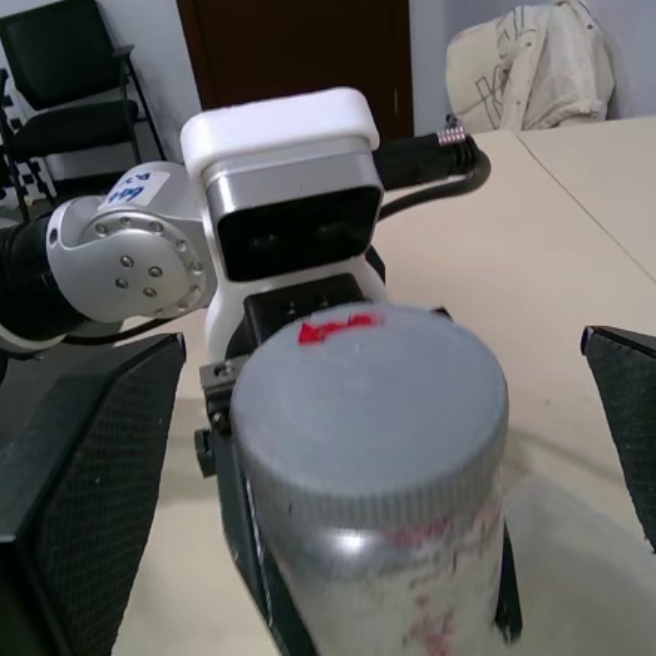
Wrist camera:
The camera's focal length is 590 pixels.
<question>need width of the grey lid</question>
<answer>Somewhere near 1.7 inches.</answer>
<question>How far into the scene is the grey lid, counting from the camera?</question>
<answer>Roughly 3.5 inches.</answer>
